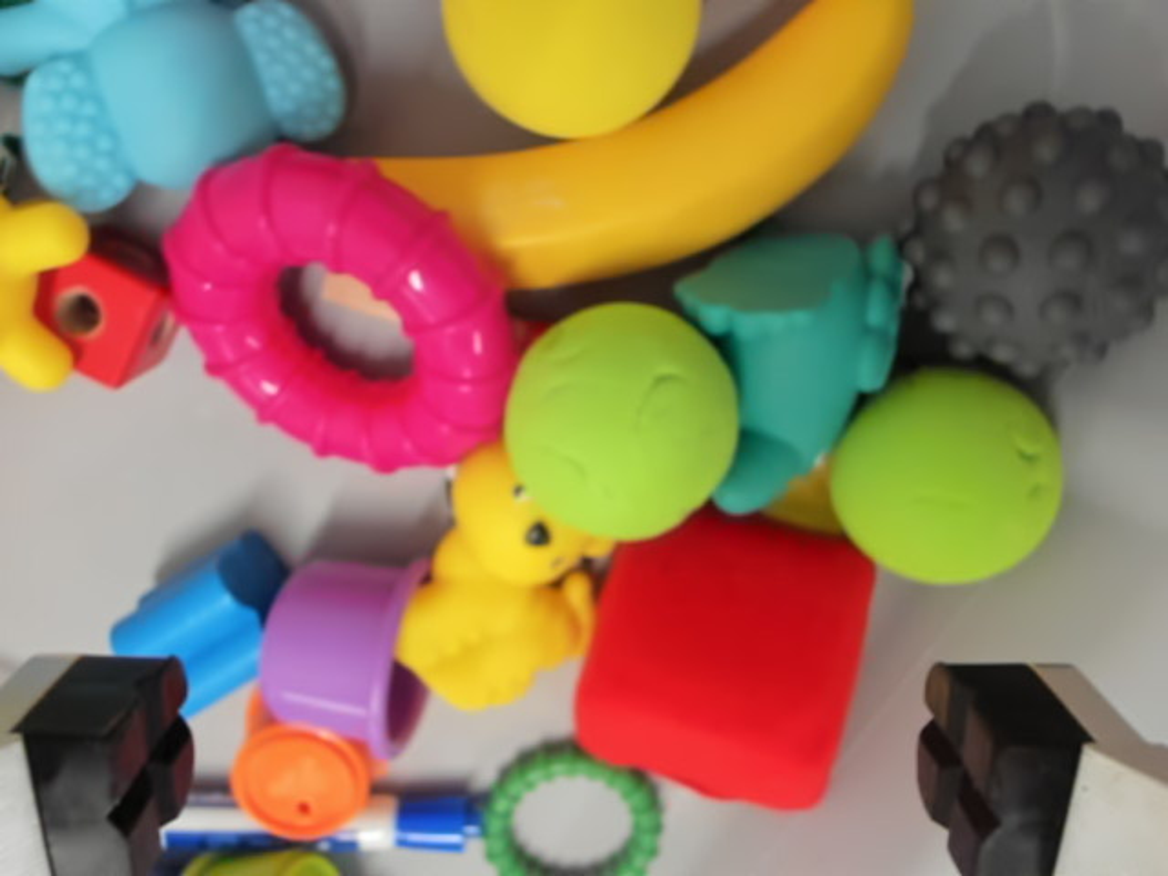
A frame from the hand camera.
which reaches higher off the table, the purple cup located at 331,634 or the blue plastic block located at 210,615 purple cup
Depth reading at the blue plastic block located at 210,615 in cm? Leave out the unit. 27.1
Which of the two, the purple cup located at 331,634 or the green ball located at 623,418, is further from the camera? purple cup
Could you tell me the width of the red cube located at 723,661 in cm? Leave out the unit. 7.5
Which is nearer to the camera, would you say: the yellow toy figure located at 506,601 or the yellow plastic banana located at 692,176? yellow plastic banana
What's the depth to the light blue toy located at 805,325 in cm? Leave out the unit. 22.8
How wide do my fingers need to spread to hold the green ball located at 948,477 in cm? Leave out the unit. 6.0
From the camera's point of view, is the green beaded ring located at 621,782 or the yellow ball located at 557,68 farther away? green beaded ring
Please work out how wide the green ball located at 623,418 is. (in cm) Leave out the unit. 5.8
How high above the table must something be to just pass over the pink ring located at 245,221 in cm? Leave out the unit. 6.2
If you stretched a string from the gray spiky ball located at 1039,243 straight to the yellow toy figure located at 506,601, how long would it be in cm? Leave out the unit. 17.1
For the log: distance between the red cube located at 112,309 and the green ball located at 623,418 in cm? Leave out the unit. 14.0
